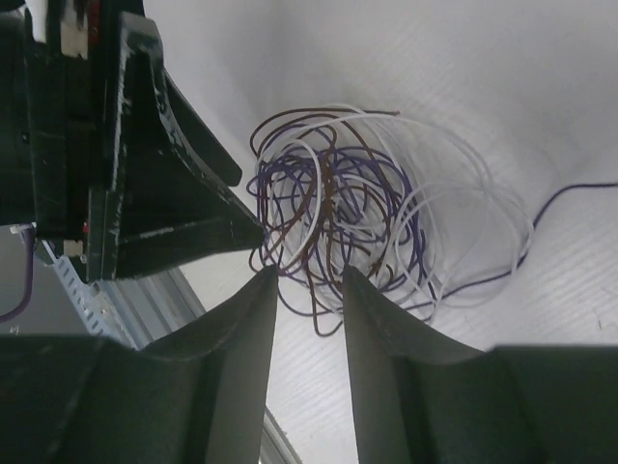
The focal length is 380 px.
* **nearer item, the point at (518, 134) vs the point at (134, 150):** point at (134, 150)
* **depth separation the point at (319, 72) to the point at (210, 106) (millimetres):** 46
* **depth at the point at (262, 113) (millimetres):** 256
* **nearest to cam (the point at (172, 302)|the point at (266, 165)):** point at (266, 165)
